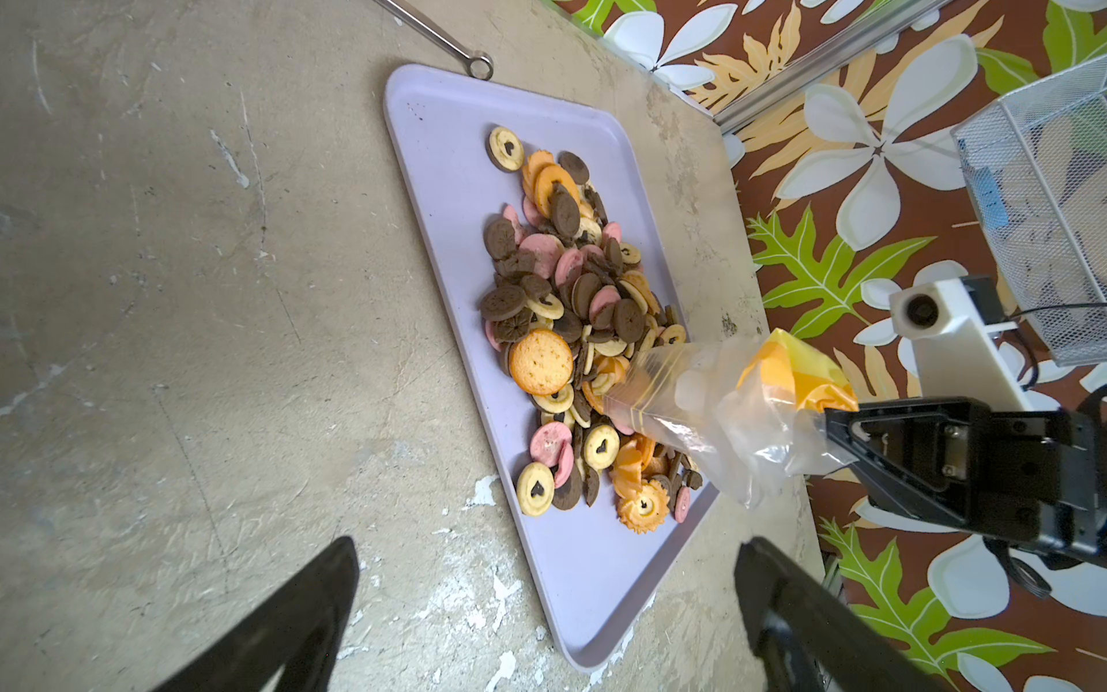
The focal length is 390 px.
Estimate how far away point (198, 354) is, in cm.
15.9
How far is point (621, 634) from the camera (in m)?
0.271
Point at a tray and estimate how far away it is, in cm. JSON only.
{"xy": [597, 568], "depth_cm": 28.1}
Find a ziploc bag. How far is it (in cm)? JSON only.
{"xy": [732, 402], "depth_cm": 21.1}
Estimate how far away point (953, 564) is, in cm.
54.4
